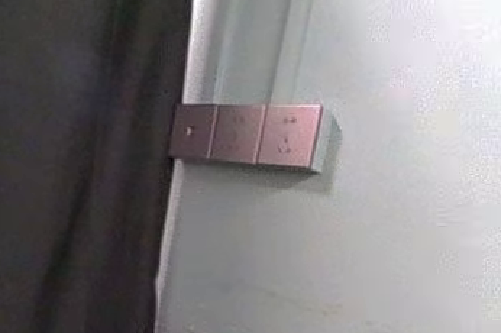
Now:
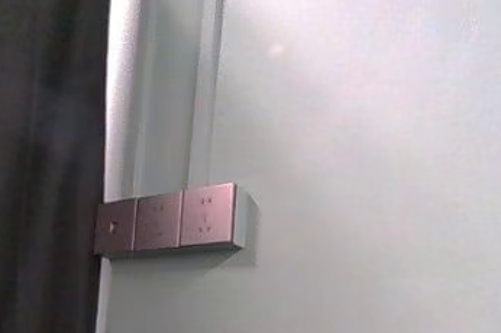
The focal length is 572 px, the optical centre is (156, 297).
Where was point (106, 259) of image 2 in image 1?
[180, 161]
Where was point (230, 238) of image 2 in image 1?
[309, 163]
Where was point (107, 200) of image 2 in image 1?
[186, 101]
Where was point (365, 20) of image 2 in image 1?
out of view
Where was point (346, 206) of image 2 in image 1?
[436, 147]
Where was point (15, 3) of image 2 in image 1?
out of view
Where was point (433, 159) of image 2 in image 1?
out of view
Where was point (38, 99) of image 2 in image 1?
out of view
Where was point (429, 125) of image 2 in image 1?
out of view
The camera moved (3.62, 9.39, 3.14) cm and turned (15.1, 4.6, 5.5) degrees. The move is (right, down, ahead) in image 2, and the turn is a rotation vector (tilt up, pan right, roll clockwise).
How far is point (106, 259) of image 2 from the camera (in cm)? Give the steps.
Same point in image 1: (180, 161)
Lens distortion: small
Corrected for the turn = (180, 161) rotated by (-15.1, -4.6, -5.5) degrees = (128, 315)
Shift in y = 315 - 259 = 56 px
Pixels from centre = 315 - 297 = 18 px
Depth = (focal length × move down - pixels from centre × move ahead) / shift = (572 × 9.39 - 18 × 3.14) / 56 = (5371.08 - 56.52) / 56 = 5314.56 / 56 = 94.9 cm
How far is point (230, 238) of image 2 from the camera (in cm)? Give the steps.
Same point in image 1: (309, 163)
Lens distortion: small
Corrected for the turn = (309, 163) rotated by (-15.1, -4.6, -5.5) degrees = (251, 306)
Shift in y = 306 - 238 = 68 px
Pixels from centre = 306 - 297 = 9 px
Depth = (focal length × move down - pixels from centre × move ahead) / shift = (572 × 9.39 - 9 × 3.14) / 68 = (5371.08 - 28.26) / 68 = 5342.82 / 68 = 78.6 cm
